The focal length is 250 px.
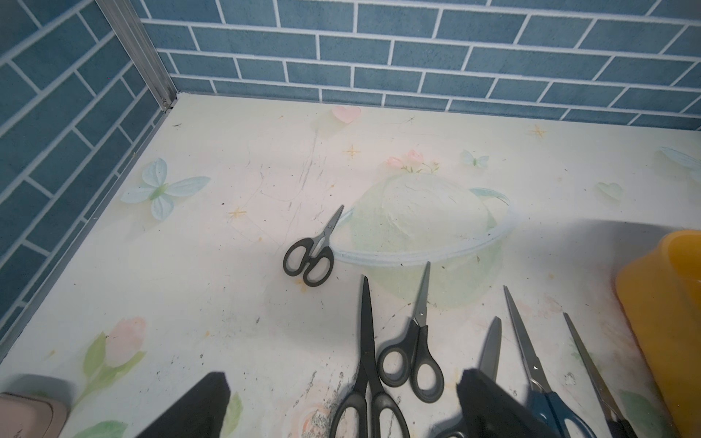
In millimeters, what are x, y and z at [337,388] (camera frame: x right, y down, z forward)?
(-5, 139, 234)

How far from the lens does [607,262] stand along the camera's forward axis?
0.306m

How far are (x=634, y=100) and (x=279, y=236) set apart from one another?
659mm

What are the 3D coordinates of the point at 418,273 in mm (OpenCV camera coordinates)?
(90, 46, 292)

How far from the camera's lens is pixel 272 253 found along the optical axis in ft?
0.989

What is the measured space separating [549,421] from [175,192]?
49.5cm

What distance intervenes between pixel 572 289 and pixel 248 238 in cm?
39.4

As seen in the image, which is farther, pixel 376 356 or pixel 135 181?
pixel 135 181

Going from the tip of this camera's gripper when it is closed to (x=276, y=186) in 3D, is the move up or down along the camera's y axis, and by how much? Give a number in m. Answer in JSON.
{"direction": "up", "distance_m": 0.112}

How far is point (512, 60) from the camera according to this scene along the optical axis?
401mm

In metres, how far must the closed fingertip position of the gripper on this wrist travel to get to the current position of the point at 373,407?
0.165

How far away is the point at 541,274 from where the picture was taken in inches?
11.63

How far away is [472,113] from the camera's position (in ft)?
1.560

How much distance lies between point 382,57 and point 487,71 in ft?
0.591

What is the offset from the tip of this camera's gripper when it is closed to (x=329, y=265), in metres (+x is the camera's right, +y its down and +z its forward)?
(-0.017, -0.014, 0.199)

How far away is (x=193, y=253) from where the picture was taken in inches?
11.82

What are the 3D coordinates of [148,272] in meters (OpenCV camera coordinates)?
(-0.229, 0.043, 0.288)

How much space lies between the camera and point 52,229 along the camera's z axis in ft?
1.092

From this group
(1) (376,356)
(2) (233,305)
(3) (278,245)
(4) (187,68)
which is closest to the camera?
(1) (376,356)

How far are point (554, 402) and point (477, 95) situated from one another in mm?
446

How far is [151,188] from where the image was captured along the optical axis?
1.159 feet

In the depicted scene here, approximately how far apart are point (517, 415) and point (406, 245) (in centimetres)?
24.9

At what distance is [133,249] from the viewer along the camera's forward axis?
30.3 centimetres

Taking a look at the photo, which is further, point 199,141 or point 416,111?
point 416,111

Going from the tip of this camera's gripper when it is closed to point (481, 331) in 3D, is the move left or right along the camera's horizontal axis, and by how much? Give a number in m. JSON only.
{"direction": "right", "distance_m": 0.148}

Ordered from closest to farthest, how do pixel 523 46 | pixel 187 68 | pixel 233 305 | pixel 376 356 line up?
pixel 376 356 < pixel 233 305 < pixel 523 46 < pixel 187 68

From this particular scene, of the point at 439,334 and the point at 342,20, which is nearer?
the point at 439,334
